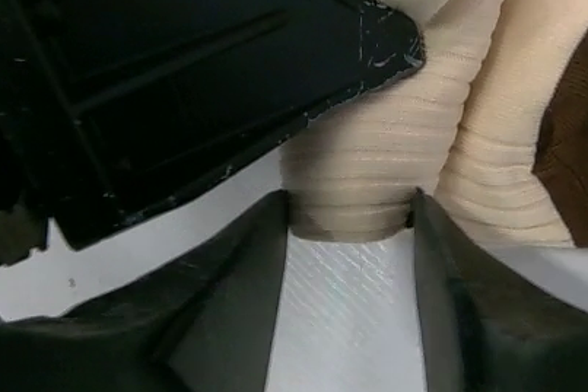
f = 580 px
(1) left or right to line up w/ the socks at (401, 126)? Answer in a sentence.
Solution: With respect to the fingers, the socks at (401, 126) are located on the right.
(2) what's the forward distance to the socks at (401, 126) from the fingertips along the tool axis
Answer in a sentence.
Solution: Along the gripper's pointing direction, the socks at (401, 126) lie ahead of the fingertips by 1.1cm.
